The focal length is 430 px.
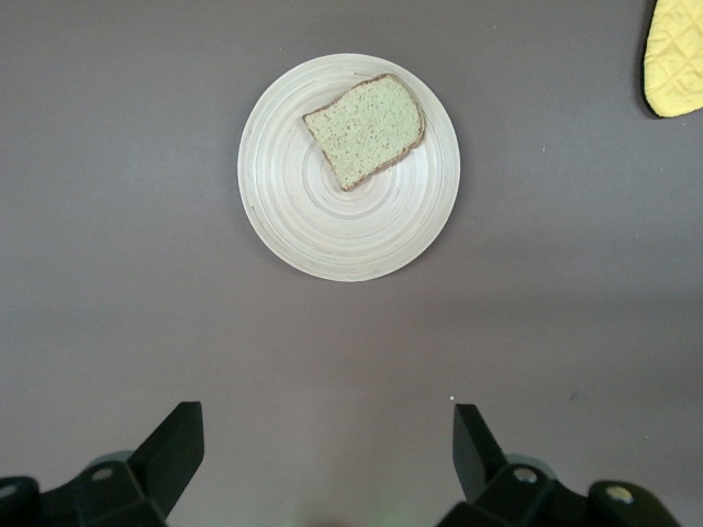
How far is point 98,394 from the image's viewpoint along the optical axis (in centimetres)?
67.9

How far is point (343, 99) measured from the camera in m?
0.561

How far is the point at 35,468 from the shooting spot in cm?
70.3

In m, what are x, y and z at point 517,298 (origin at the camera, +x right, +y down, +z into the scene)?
(0.244, 0.045, 0.636)

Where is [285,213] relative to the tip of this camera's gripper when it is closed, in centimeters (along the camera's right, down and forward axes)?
(-8.9, -14.0, 44.1)

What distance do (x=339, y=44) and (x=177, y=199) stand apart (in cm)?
32.2

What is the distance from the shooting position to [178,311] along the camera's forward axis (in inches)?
25.72

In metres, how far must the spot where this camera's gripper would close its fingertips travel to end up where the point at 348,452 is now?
0.571

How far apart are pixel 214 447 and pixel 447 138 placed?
1.951 feet

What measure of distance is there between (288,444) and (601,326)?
1.705 ft

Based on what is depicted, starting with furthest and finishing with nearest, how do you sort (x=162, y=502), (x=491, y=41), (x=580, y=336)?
1. (x=580, y=336)
2. (x=491, y=41)
3. (x=162, y=502)

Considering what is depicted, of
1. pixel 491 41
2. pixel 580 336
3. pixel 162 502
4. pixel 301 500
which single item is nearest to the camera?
pixel 162 502

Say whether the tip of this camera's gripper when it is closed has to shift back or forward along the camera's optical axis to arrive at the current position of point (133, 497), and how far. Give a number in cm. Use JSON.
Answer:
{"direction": "back", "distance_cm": 7.3}

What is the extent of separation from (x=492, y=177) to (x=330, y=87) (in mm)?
261

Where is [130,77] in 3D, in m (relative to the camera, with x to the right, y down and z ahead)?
(-0.320, -0.272, 0.600)

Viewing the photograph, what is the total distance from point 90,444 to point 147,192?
0.427 meters

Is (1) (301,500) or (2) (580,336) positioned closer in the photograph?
(2) (580,336)

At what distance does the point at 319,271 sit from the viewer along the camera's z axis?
0.607 m

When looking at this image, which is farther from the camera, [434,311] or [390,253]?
[434,311]

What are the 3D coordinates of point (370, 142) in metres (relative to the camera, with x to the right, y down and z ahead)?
(0.021, -0.170, 0.574)

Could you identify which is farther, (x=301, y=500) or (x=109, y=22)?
(x=301, y=500)

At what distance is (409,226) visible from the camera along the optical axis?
598mm

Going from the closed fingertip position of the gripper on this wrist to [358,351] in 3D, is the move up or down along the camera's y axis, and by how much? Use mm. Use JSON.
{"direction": "down", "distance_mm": 67}

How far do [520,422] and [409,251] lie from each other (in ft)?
1.087

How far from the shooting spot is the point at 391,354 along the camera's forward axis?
2.154ft

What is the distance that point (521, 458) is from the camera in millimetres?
668

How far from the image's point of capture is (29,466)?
2.307 ft
